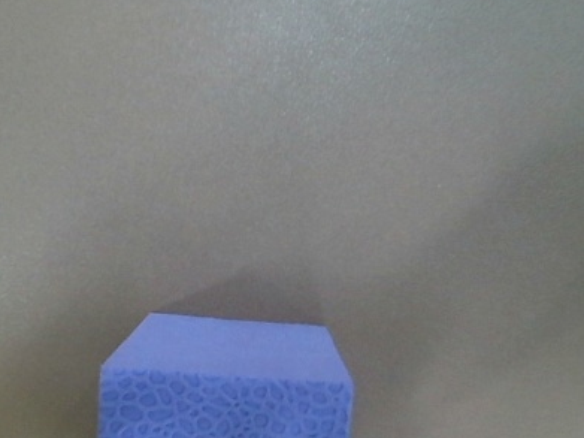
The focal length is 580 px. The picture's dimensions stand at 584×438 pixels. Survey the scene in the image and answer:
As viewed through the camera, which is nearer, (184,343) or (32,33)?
(184,343)

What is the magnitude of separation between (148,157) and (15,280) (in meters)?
0.060

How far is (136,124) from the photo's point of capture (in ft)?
0.611

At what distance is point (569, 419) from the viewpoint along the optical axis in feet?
0.644

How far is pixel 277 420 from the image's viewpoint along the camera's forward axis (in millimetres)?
135

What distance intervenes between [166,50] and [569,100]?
0.131m

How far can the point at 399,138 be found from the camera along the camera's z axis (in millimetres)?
190

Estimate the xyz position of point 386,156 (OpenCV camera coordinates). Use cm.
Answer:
(3.0, -2.0, 19.0)

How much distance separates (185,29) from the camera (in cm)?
18.5

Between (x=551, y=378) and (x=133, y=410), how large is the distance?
5.55 inches

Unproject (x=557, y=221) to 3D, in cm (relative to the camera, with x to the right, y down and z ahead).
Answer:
(8.8, 0.1, 19.3)

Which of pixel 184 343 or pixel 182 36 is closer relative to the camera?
pixel 184 343

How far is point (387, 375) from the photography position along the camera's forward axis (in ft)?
0.636

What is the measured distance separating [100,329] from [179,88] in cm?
8.3

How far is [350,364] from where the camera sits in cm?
19.3

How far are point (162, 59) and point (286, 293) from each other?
3.35 inches

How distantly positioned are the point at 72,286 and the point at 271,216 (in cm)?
7.0

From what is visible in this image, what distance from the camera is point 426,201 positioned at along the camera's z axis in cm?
19.1

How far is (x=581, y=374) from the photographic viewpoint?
0.641ft

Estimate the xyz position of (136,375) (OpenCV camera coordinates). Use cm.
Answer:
(-3.7, 3.7, 13.3)
